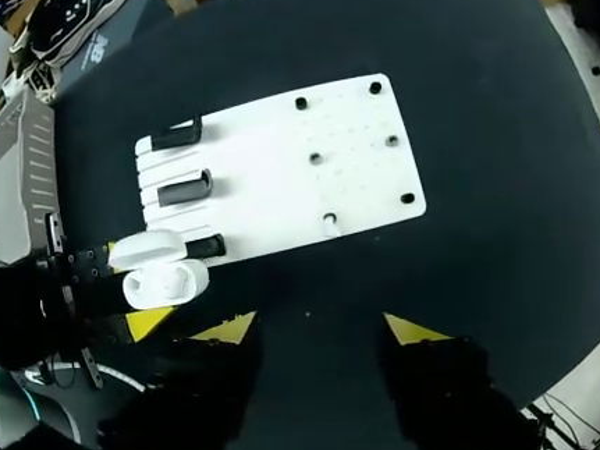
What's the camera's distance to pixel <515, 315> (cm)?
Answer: 28.3 cm.
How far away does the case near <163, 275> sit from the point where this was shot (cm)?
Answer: 14.9 cm.
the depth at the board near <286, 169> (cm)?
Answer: 29.0 cm.
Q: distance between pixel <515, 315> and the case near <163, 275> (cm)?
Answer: 37.8 cm.
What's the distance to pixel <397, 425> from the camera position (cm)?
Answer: 29.6 cm.
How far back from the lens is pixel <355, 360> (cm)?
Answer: 29.7 cm.
